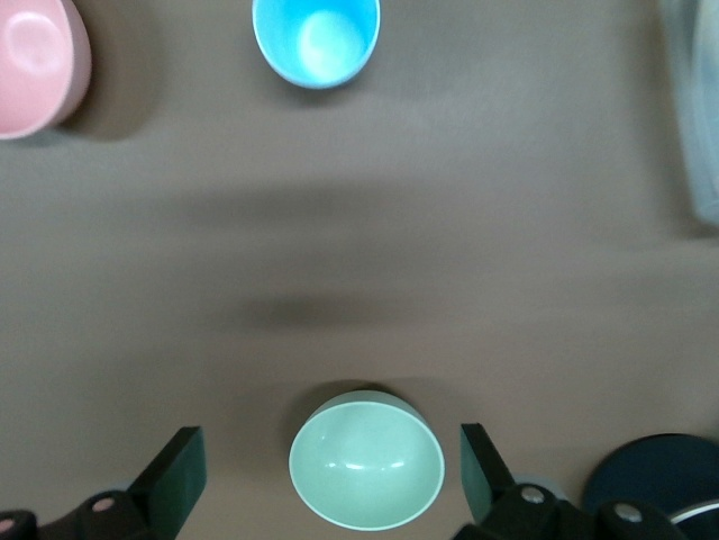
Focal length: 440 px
Q1. Check whether the distance from the camera to the spot at pixel (582, 250) is below 0.9 m.
A1. Yes

Q2. Between the spot at pixel (245, 352) and the spot at pixel (582, 250), what's the distance?
A2. A straight line from the spot at pixel (245, 352) to the spot at pixel (582, 250) would be 0.31 m long.

Q3. Check whether the distance from the camera to the spot at pixel (500, 316) is below 0.2 m.
A3. No

Q4. How far off is the spot at pixel (485, 24) from whoever took this picture?
A4. Measured from the camera, the spot at pixel (485, 24) is 0.32 m away.

Q5. How far apart, point to point, are the spot at pixel (142, 386) and the spot at pixel (549, 298)?
A5. The distance of the spot at pixel (142, 386) from the spot at pixel (549, 298) is about 0.39 m.

Q6. For the log: distance between the spot at pixel (500, 316) and the spot at pixel (485, 24)?
A6. A string stretched from the spot at pixel (500, 316) to the spot at pixel (485, 24) would measure 0.24 m.

Q7. What's the range from the camera to the spot at pixel (415, 389)?
A7. The scene depth at the spot at pixel (415, 389) is 0.41 m.

Q8. What is the depth value of the spot at pixel (245, 352)?
A8. From the viewpoint of this photo, the spot at pixel (245, 352) is 0.41 m away.

